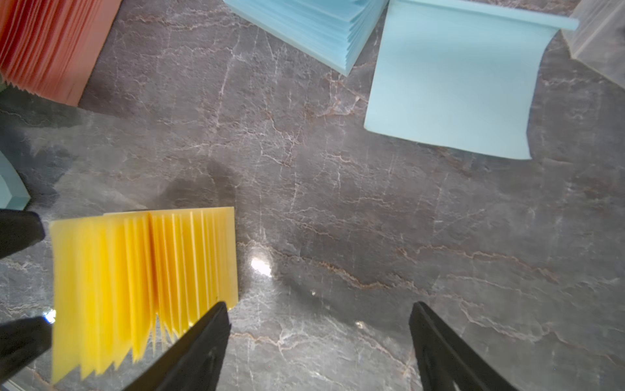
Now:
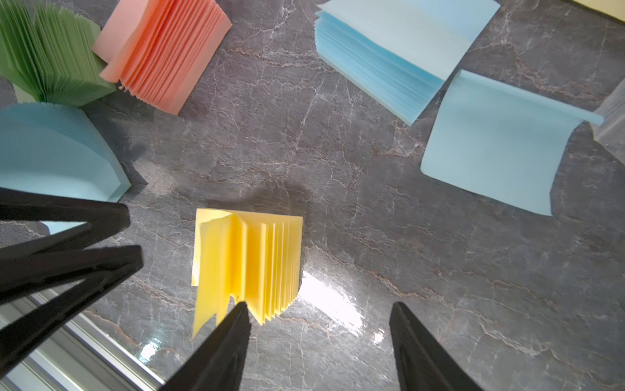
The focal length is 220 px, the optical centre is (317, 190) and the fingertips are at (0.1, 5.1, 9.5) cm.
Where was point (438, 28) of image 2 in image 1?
out of view
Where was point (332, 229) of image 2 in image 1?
[270, 216]
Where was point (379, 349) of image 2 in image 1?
[343, 359]
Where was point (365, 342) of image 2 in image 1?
[325, 352]
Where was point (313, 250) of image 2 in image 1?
[251, 246]
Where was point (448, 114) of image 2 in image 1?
[389, 53]
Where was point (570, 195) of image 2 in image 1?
[552, 131]
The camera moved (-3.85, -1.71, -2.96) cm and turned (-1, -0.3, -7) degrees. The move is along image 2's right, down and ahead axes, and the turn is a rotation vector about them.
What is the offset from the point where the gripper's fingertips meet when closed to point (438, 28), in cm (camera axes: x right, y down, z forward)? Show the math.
Same point in image 1: out of view, so can't triangulate
Depth by eye ~ 13.5 cm
Right of the camera ~ 7.4 cm
Down from the camera ~ -9.2 cm
From the fingertips = (right, down, depth) - fingertips = (7.4, -9.2, 13.5) - (0.1, 5.1, 9.5) = (7.3, -14.3, 4.0) cm
Between the fingers? no
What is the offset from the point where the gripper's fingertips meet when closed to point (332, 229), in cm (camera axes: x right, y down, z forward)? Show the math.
Same point in image 1: (270, 216)
Lens distortion: small
With the camera's turn undone = (270, 216) rotated by (1, 0.3, 7) degrees = (269, 206)
Parallax in x = 269 - 332 = -63 px
Pixels from centre = 269 - 317 = -48 px
Depth = (focal length * move right - pixels from centre * move ahead) / parallax = (220 * (-3.85) - (-48) * (-2.96)) / (-63) = (-847 - 142.08) / (-63) = -989.08 / (-63) = 15.7 cm
Right of the camera ~ 1.0 cm
Down from the camera ~ 2.6 cm
From the fingertips = (right, down, depth) - fingertips = (1.0, 2.6, 15.7) - (0.1, 5.1, 9.5) = (0.9, -2.5, 6.2) cm
Between the fingers? no
